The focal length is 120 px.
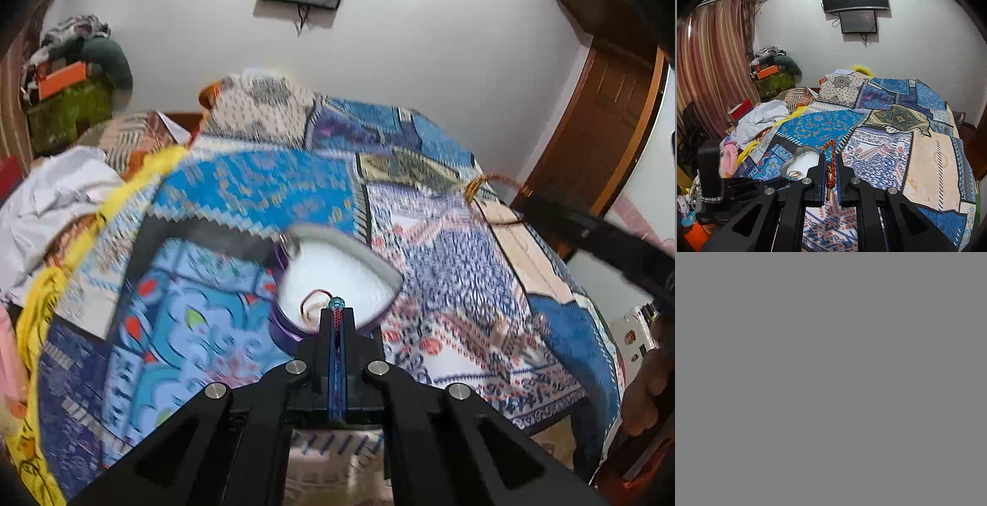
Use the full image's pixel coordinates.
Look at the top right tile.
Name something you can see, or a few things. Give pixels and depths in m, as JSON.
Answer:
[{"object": "red box", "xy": [742, 110], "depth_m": 0.957}, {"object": "patchwork bedspread", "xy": [890, 136], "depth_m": 0.290}]

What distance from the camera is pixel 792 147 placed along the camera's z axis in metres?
0.32

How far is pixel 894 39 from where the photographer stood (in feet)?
2.85

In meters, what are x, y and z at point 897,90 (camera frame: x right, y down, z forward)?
(0.417, -0.228, 0.606)

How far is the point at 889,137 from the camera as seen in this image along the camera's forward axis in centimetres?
28.5

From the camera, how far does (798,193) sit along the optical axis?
0.07 m

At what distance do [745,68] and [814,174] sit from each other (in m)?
1.96

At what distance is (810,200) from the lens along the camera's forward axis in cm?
6.5

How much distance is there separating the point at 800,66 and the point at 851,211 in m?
1.80

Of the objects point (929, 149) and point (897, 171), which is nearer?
point (897, 171)

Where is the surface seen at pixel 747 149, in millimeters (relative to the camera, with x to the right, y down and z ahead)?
(-440, 115, 540)

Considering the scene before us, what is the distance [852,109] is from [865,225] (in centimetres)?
46.2

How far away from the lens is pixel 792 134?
1.114 feet

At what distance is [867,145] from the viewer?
292 mm

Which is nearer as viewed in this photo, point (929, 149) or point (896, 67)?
point (929, 149)

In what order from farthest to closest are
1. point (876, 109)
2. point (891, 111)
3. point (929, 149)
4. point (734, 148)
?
point (734, 148), point (876, 109), point (891, 111), point (929, 149)

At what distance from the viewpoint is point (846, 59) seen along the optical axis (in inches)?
49.87

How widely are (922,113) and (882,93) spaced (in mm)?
247
